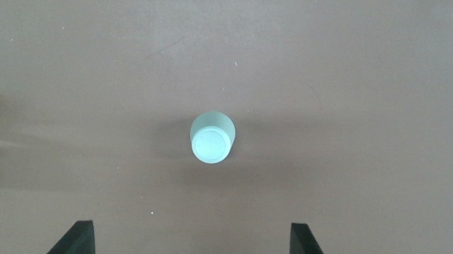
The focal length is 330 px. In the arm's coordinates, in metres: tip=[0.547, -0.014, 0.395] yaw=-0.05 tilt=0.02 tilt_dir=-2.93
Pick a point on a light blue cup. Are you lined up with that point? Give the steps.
Light blue cup: at (212, 128)
Where the gripper would land: (212, 123)
Error right in the picture ≈ 0.001 m
Error up in the picture ≈ -0.004 m
Picture right, in the arm's axes = (cos(yaw), sin(yaw)) = (cos(-0.05), sin(-0.05)) = (0.999, -0.050)
Picture up, in the arm's axes = (-sin(yaw), cos(yaw)) = (0.050, 0.999)
Move = error right × picture right + error up × picture up = 0.001 × (0.999, -0.050) + (-0.004) × (0.050, 0.999) = (0.001, -0.004) m
Target = tip + move = (0.547, -0.014) + (0.001, -0.004) = (0.548, -0.018) m
Length of the move = √(0.001² + (-0.004)²) = 0.004 m
Lined up (within 0.02 m)? 0.004 < 0.02, so yes
